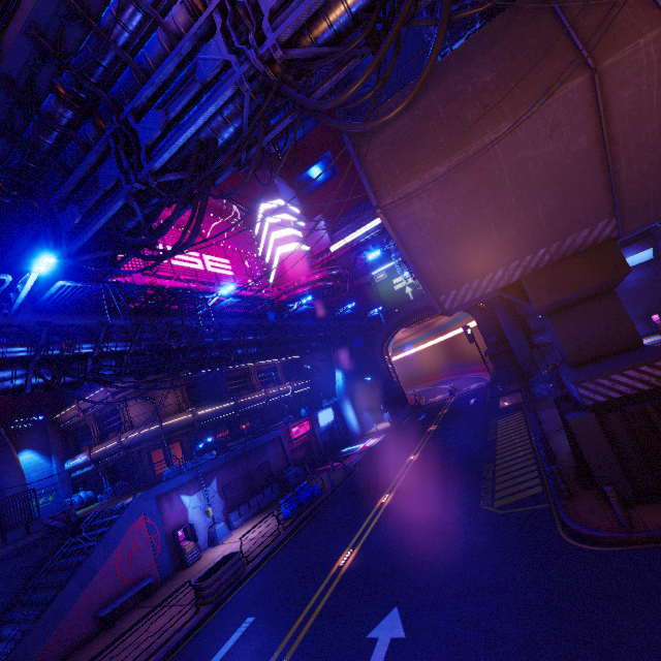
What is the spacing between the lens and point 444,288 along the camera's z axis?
38.9 feet

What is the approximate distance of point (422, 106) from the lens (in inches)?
372

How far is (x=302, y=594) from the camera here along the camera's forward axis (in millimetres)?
11875

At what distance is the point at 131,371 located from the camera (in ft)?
53.0

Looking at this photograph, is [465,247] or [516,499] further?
[516,499]

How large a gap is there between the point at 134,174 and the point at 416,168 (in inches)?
331

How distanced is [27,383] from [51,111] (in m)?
9.57

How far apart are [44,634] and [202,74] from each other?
69.4 feet

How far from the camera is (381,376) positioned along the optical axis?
43.7 meters

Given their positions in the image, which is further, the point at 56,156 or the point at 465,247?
the point at 56,156

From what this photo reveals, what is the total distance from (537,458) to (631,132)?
13310 millimetres

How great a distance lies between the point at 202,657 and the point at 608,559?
1220 centimetres

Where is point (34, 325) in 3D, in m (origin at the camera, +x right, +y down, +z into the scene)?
(-10.79, -0.17, 12.05)

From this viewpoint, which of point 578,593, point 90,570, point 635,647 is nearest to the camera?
point 635,647

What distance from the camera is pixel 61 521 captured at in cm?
2059

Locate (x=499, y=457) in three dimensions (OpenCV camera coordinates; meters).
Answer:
(8.90, 6.67, 17.42)

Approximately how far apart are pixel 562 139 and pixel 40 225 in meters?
17.7

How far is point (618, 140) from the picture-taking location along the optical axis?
8.55 meters

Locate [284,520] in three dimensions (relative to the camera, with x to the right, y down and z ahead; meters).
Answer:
(-2.75, 11.35, 19.80)

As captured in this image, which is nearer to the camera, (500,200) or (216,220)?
(500,200)

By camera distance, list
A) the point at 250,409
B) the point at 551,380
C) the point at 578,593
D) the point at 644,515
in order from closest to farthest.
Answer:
the point at 578,593 < the point at 644,515 < the point at 551,380 < the point at 250,409

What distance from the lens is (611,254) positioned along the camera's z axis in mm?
10219

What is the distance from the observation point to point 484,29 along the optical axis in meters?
8.70
